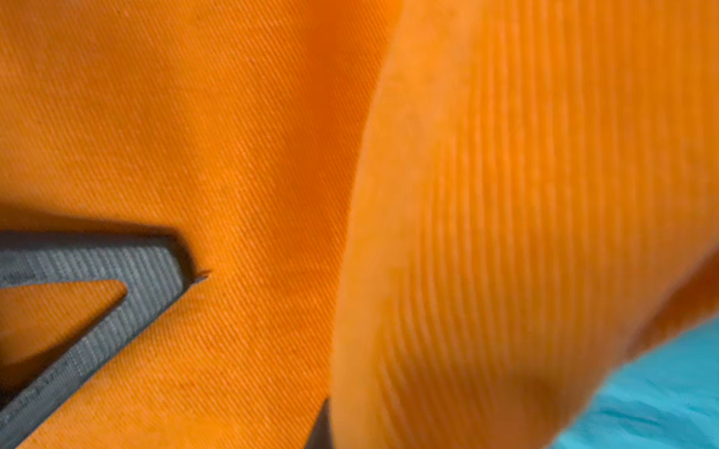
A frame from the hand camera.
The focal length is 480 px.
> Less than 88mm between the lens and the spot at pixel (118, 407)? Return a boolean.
False
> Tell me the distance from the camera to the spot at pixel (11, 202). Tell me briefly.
Estimated at 147mm.
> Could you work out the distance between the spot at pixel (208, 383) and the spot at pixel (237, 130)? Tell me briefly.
Best guess: 68mm.
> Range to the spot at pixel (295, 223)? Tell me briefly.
Somewhere near 143mm.
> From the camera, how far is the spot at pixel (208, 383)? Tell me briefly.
149mm, roughly.
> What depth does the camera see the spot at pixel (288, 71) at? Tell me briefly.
Somewhere near 139mm.
